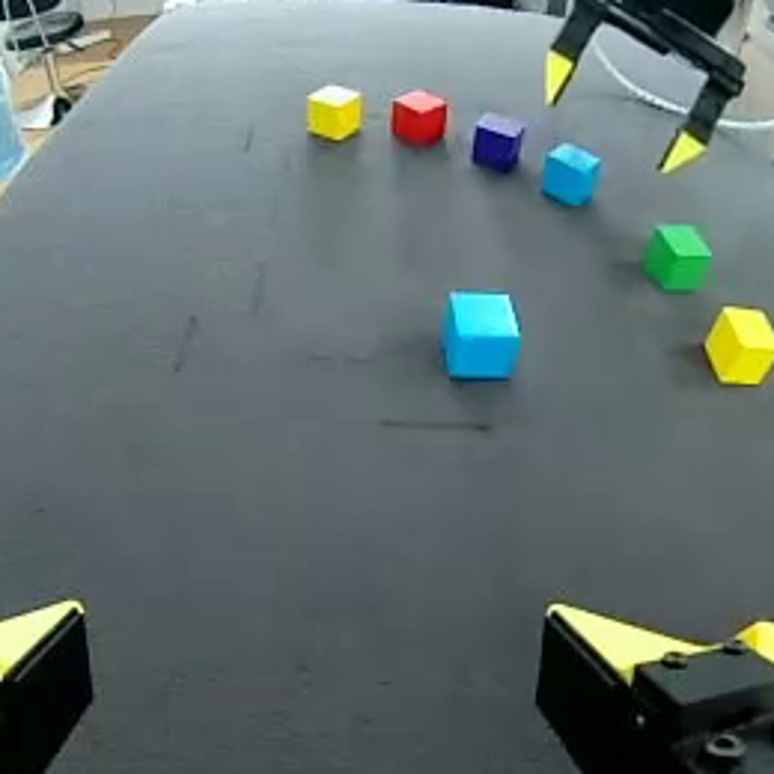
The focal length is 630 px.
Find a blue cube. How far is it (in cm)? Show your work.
Position in the image: (483, 328)
Opposite edges: (482, 293), (482, 379)
Span in the image = 379 - 293 = 86 px
Actual span ≈ 4.2 cm
Depth = focal length * actual span / span in the image = 630 * 4.2 / 86 = 30.8 cm
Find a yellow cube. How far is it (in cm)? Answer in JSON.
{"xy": [742, 343], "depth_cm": 27.5}
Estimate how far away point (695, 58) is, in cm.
33.1
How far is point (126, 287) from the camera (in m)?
0.352
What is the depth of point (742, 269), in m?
0.361
